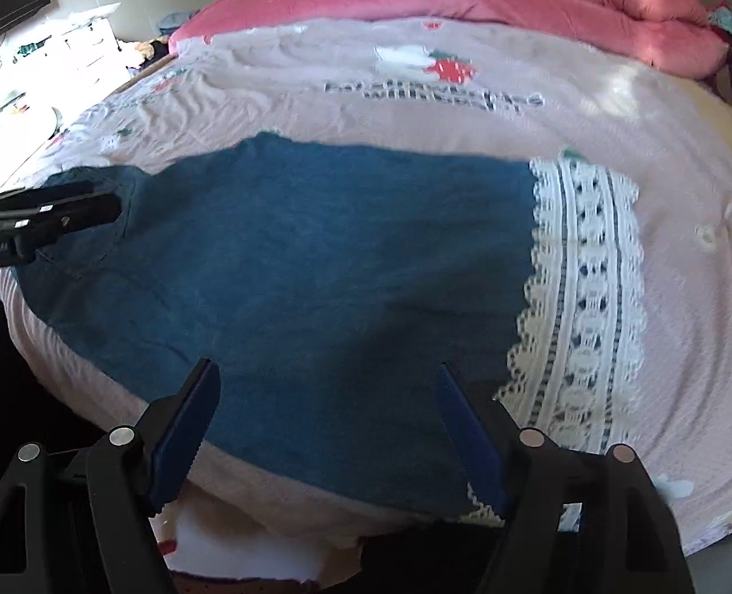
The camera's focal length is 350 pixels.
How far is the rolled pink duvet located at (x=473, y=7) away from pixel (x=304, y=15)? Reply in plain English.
The 3D distance between the rolled pink duvet located at (x=473, y=7) and pixel (x=304, y=15) comes to 381 mm.

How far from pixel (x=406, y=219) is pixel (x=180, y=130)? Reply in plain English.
Straight-line distance, pixel (x=180, y=130) to pixel (x=406, y=219): 364 mm.

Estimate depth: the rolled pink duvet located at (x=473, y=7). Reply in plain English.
The rolled pink duvet located at (x=473, y=7) has a depth from the camera of 503 mm.

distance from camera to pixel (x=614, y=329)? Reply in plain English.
The estimated depth of pixel (x=614, y=329) from the camera is 133 mm.

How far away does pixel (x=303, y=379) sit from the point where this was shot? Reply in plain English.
From the lens, pixel (x=303, y=379) is about 159 mm away.

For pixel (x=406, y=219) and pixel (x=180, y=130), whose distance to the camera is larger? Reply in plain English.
Out of pixel (x=406, y=219) and pixel (x=180, y=130), the one further from the camera is pixel (x=180, y=130).

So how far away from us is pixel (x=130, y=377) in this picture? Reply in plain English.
From the lens, pixel (x=130, y=377) is about 174 mm away.

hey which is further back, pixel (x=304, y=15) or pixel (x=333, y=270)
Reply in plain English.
Comparing pixel (x=333, y=270) and pixel (x=304, y=15), the more distant object is pixel (x=304, y=15).

